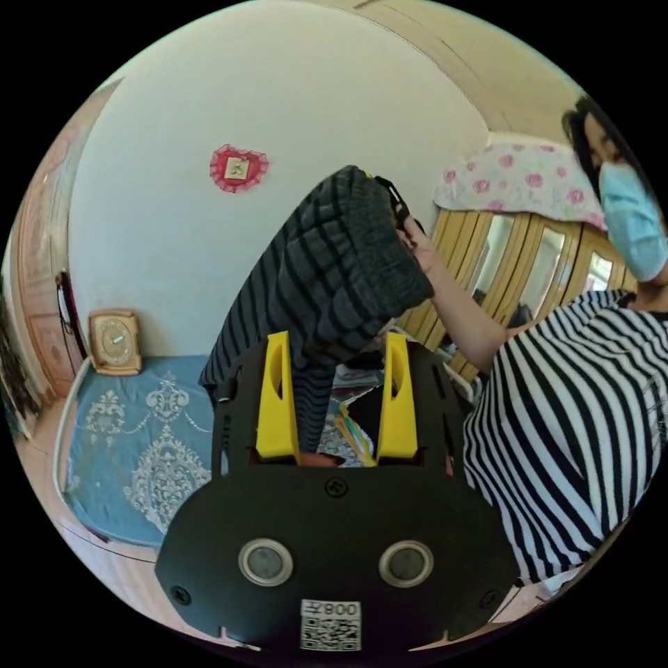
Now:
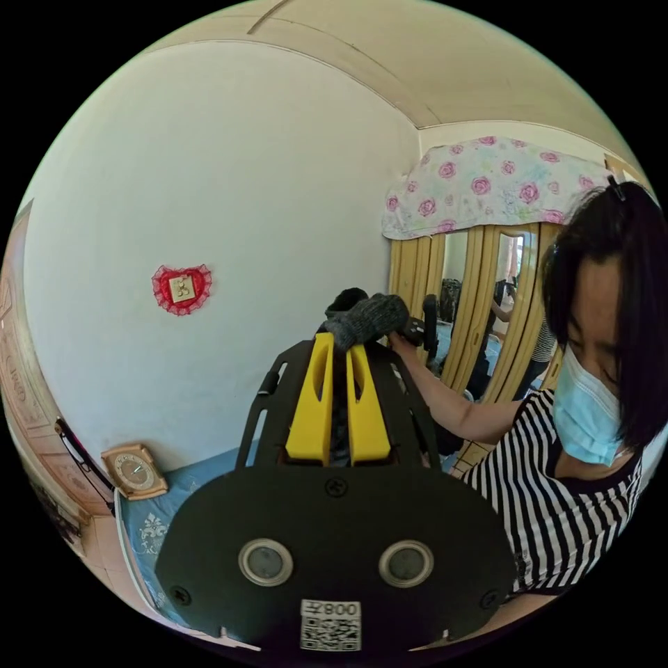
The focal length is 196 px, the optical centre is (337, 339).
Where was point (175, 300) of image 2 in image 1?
[227, 176]
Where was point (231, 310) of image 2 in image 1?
[275, 204]
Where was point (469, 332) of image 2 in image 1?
[497, 310]
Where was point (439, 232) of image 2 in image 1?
[488, 210]
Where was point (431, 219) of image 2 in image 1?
[482, 196]
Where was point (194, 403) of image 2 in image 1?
[203, 287]
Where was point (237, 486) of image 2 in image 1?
on the gripper
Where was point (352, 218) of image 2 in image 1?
[411, 171]
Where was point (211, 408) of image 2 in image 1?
[217, 298]
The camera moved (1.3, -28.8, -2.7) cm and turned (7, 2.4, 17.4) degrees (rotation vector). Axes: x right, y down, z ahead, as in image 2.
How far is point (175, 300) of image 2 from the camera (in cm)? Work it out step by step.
Match in image 1: (227, 176)
Lens distortion: too large to triangulate
Depth ≈ 67.4 cm
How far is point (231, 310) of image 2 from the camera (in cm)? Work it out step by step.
Match in image 1: (275, 204)
Lens distortion: too large to triangulate
Depth ≈ 86.0 cm
